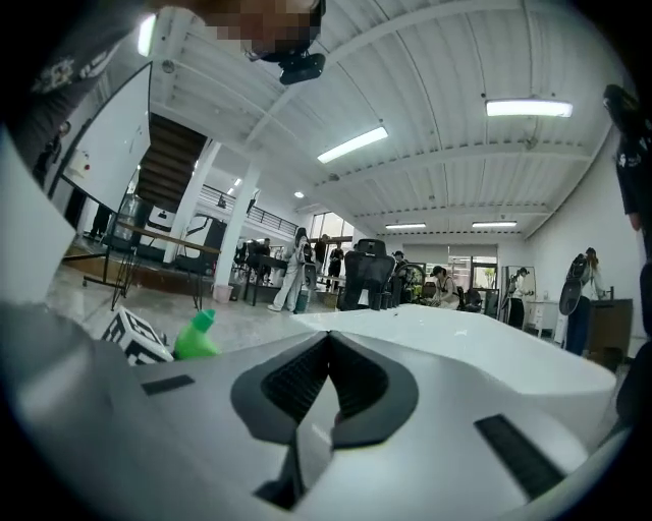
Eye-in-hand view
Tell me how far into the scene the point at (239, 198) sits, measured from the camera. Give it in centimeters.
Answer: 239.4
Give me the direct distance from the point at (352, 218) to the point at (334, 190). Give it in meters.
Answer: 1.318
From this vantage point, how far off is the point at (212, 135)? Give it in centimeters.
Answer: 192.7
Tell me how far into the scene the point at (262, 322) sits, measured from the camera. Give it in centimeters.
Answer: 174.5
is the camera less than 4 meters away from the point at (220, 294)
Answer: Yes.
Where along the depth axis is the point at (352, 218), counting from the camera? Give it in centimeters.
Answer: 481.6
